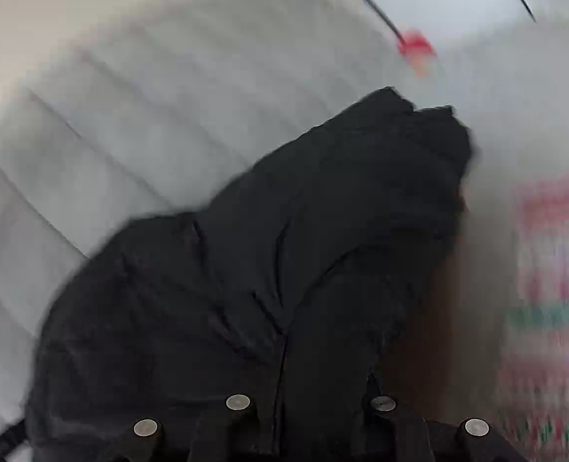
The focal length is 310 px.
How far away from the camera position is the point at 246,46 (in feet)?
2.174

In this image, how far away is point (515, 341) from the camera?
0.181 meters

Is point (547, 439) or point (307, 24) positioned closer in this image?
point (547, 439)

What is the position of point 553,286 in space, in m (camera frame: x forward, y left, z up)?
(0.182, -0.229, -0.040)

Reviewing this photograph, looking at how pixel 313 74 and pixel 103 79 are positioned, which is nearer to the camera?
pixel 103 79

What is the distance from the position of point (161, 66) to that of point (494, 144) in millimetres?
638

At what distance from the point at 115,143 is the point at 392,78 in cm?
89.6

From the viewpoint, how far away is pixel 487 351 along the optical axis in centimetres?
19.6

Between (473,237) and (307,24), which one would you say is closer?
(473,237)

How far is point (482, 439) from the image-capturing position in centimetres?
5.1

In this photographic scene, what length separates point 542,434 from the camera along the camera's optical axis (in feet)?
0.364

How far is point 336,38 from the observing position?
2.888 feet

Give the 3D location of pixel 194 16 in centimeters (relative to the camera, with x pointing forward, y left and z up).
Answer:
(63.9, 24.9, 57.4)

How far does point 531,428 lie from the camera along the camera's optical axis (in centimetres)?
12.1

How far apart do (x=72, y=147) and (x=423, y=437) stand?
0.551m

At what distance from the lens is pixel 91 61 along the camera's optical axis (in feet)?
1.533

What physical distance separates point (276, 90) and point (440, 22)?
1374 millimetres

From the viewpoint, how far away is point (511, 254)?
0.243 metres

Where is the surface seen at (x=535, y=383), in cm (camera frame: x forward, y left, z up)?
(14.3, -17.9, -10.5)

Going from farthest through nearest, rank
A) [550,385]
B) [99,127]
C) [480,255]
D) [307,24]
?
[307,24] → [99,127] → [480,255] → [550,385]

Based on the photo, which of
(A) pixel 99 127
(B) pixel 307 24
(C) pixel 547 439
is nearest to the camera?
(C) pixel 547 439

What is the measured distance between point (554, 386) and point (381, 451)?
187 millimetres

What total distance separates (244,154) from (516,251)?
443 mm
